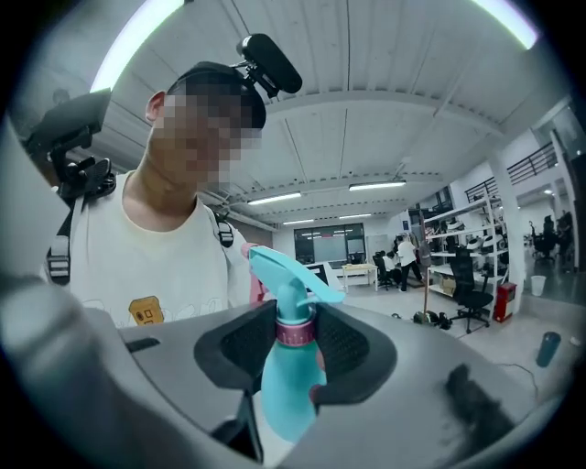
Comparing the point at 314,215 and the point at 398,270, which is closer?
the point at 398,270

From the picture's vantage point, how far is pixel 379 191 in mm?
3708

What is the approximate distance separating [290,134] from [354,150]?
3.689 ft

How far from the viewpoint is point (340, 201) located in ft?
14.986

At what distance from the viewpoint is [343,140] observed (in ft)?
5.971

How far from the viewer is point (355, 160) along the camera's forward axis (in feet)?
7.645

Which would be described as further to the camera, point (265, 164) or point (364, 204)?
point (364, 204)

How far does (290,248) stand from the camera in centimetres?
572.1

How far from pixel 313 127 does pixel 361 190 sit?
2.595 metres

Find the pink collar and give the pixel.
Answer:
(296, 331)

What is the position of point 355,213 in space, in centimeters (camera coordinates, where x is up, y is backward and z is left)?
(79.6, -506.9, -227.3)

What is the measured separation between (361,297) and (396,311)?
4.437 ft

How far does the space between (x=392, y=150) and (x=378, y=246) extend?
14.124 ft

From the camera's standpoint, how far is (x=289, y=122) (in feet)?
4.887

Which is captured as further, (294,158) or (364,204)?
(364,204)

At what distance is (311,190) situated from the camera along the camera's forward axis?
3133 mm

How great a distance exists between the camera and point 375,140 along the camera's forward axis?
5.764 feet

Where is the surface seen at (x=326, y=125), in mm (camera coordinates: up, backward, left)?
(1457, -1543, -396)
